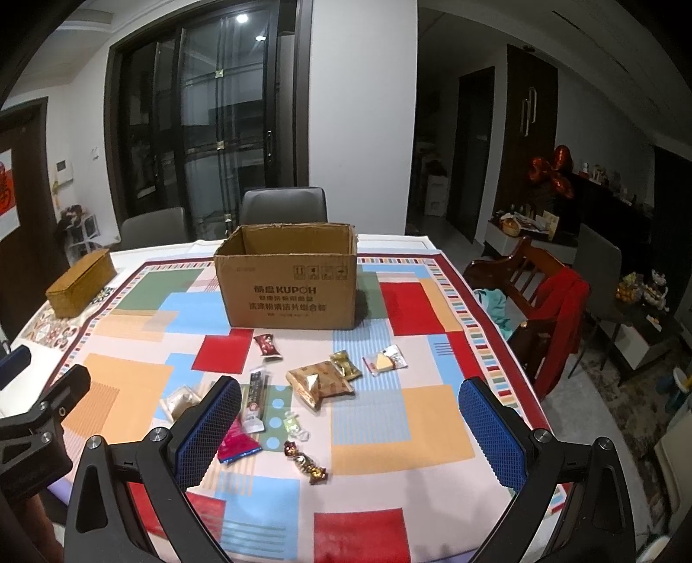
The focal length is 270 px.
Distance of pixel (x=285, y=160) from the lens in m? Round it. 1.43 m.
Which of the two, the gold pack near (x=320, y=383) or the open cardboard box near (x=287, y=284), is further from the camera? The open cardboard box.
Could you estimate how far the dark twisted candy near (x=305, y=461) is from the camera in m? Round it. 0.26 m.
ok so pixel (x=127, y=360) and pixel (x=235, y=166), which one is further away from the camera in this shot Pixel (x=235, y=166).
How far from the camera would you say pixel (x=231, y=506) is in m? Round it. 0.21 m.
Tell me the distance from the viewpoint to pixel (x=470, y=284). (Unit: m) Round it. 0.86 m.
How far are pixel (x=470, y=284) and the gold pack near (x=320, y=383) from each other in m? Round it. 0.71 m.
